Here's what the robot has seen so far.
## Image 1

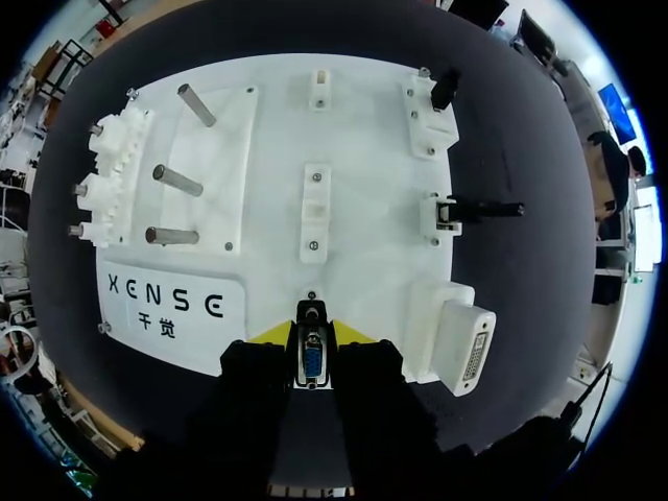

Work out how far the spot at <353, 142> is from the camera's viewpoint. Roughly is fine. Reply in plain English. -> It's 5 inches away.
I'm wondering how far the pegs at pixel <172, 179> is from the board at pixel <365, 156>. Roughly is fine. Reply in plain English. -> Best guess: 4 inches.
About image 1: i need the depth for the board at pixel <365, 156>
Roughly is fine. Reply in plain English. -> Depth: 5 inches.
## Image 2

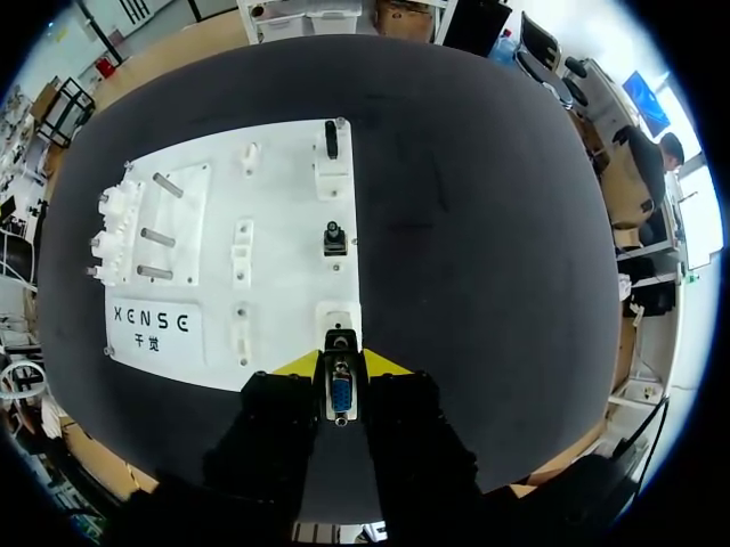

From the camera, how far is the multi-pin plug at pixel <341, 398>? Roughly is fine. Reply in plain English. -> It's roughly 4 inches from the lens.
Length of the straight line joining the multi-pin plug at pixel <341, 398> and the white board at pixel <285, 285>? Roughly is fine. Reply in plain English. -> The distance is about 4 inches.
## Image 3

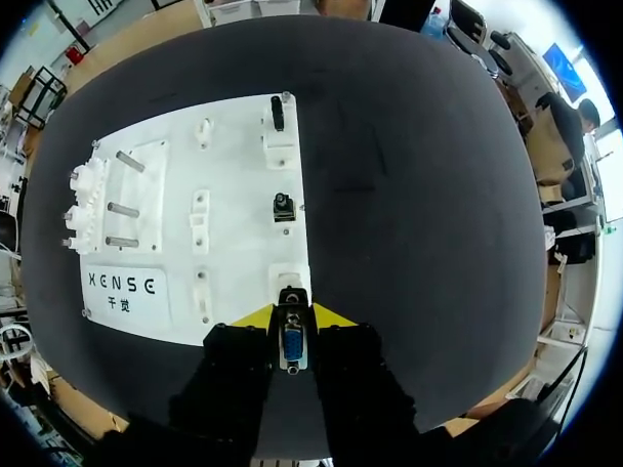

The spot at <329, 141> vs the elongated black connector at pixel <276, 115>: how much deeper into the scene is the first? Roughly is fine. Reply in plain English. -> 2 inches farther.
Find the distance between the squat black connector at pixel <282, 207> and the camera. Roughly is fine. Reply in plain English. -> Depth: 6 inches.
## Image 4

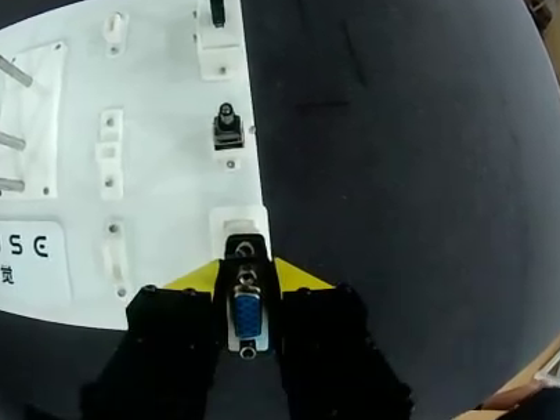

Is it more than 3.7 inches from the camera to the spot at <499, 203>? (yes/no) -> Yes.
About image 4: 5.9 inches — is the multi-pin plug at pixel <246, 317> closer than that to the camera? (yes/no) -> Yes.
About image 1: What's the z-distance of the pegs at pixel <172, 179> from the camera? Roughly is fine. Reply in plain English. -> It's 3 inches away.
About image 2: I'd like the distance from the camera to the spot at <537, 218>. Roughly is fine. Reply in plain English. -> The camera is 8 inches from the spot at <537, 218>.
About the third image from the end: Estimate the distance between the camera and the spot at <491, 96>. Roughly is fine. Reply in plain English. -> About 9 inches from the camera.
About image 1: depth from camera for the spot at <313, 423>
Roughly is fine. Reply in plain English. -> It's 5 inches away.
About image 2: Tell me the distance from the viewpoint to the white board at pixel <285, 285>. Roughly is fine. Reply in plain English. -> Around 7 inches.
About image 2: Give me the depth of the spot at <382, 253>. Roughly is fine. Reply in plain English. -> Estimated at 8 inches.
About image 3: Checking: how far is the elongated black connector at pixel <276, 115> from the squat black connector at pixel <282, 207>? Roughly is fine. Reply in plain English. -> Roughly 3 inches in a straight line.
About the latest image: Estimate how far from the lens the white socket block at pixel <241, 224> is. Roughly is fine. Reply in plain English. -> That's 6 inches.
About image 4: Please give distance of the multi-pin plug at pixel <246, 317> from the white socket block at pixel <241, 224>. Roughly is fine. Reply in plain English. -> Estimated: 2 inches.
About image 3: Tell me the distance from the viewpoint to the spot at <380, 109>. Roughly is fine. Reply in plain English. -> The camera is 8 inches from the spot at <380, 109>.
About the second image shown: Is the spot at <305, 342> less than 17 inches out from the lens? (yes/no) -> Yes.
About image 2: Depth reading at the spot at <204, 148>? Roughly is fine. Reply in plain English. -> I'd say 8 inches.
